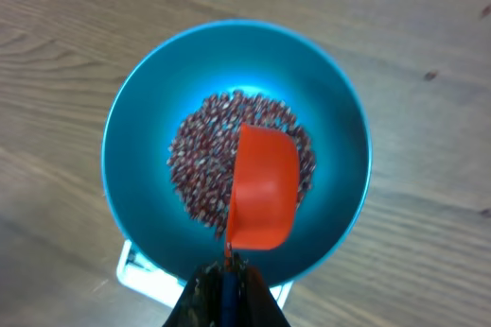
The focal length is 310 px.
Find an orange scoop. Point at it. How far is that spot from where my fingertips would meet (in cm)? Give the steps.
Where the fingertips would meet: at (236, 281), depth ≈ 9.5 cm
Orange scoop: at (265, 174), depth ≈ 13.2 cm
Ahead = object depth - fingertip depth = 13.2 - 9.5 = 3.7 cm
Right of the fingertips ≈ 1.2 cm
Down from the fingertips ≈ -3.2 cm
Distance = √(ahead² + right² + down²) = √(3.7² + 1.2² + (-3.2)²) = 5.0 cm
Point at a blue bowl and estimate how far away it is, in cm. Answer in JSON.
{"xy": [246, 55], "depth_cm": 21.6}
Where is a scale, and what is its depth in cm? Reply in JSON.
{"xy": [141, 275], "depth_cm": 28.1}
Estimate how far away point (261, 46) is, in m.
0.203
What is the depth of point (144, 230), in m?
0.209
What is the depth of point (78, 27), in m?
0.320
